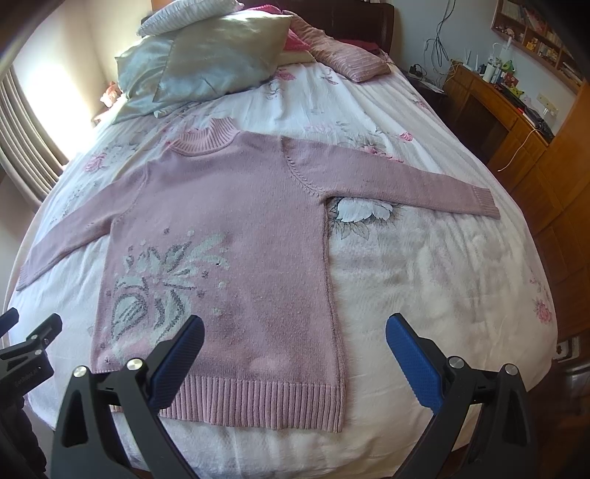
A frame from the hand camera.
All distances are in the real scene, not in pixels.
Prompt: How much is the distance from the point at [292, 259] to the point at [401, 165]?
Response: About 34.6 cm.

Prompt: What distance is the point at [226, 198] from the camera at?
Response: The depth is 39.6 cm.

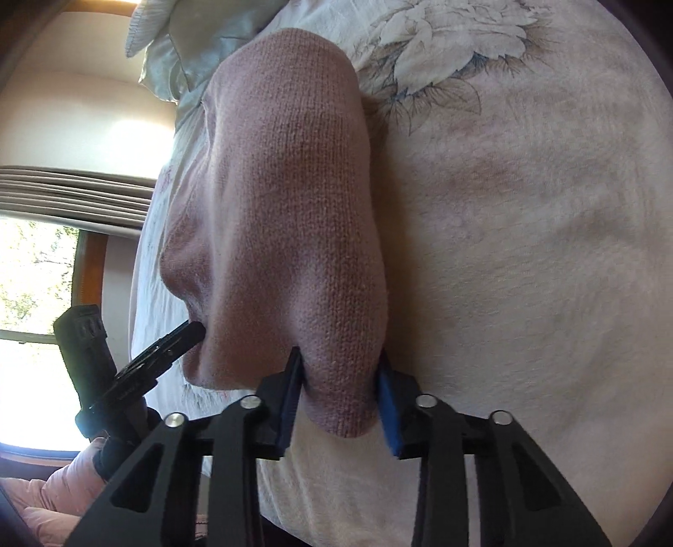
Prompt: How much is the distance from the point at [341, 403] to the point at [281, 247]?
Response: About 7.1 cm.

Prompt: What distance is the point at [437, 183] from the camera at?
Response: The depth is 11.9 cm.

